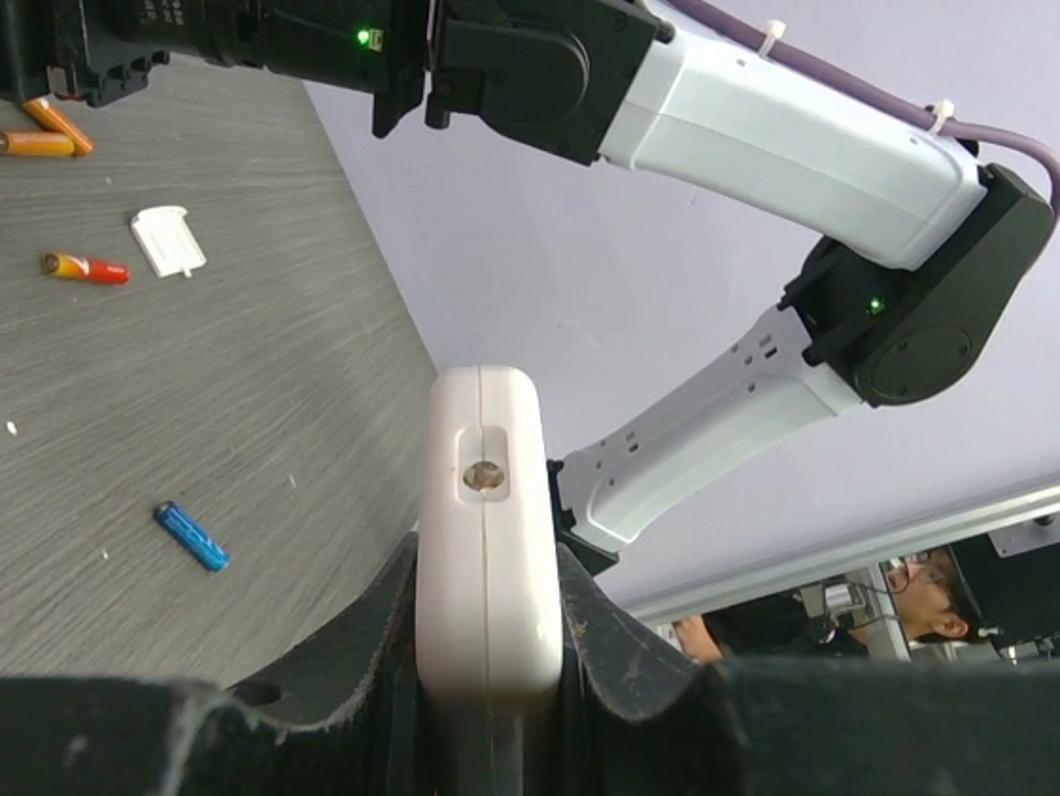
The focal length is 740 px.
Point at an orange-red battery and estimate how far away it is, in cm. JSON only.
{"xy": [59, 265], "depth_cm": 32.8}
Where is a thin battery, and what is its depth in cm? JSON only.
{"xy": [172, 519], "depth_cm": 34.5}
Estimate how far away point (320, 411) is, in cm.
52.5
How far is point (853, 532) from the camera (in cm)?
84.3
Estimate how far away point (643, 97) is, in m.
0.28
